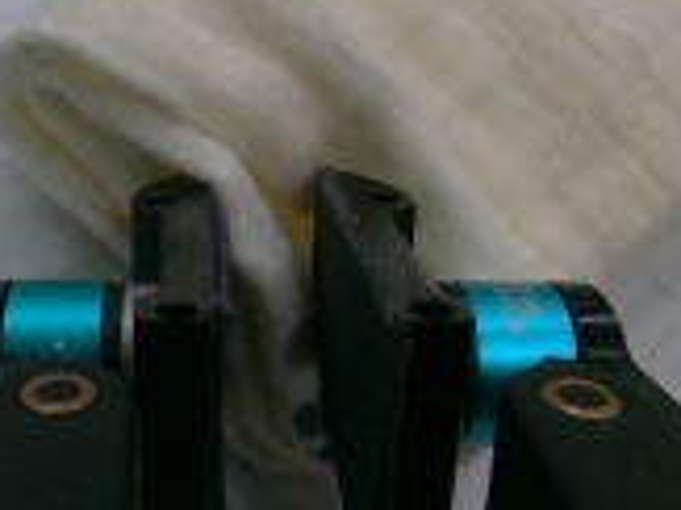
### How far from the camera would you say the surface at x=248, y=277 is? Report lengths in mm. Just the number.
94

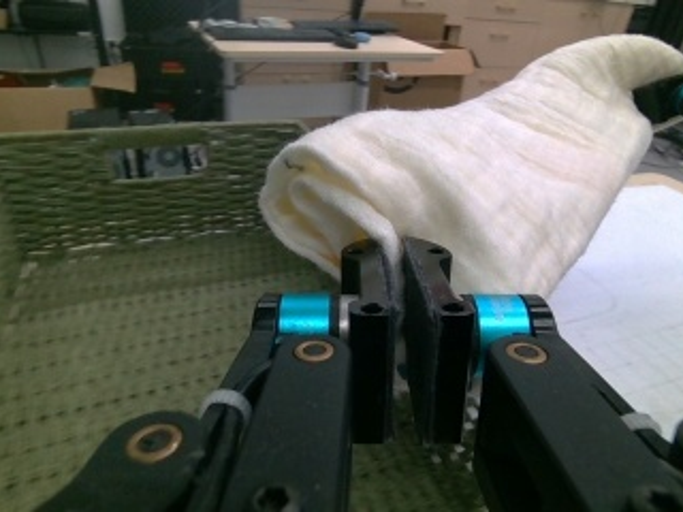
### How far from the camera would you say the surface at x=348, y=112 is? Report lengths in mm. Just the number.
2090

